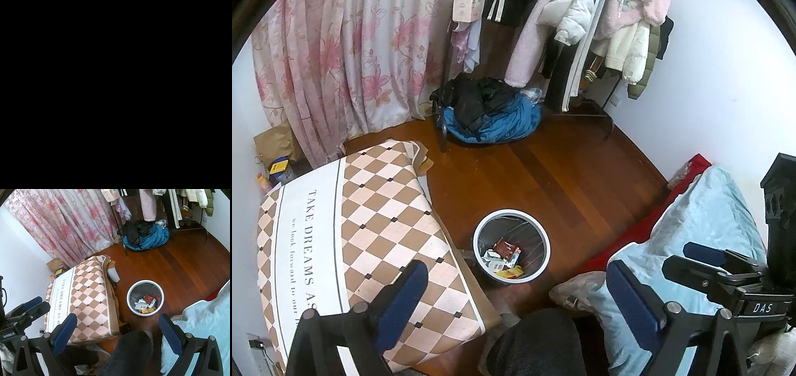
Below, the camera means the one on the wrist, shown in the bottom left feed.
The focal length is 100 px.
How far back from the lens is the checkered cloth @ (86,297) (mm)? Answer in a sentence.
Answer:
The z-distance from the camera to the checkered cloth @ (86,297) is 549 mm.
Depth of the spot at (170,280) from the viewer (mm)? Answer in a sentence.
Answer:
The camera is separated from the spot at (170,280) by 853 mm.
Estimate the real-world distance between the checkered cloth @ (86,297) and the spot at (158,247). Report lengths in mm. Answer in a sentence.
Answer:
The spot at (158,247) lies at a distance from the checkered cloth @ (86,297) of about 1058 mm.
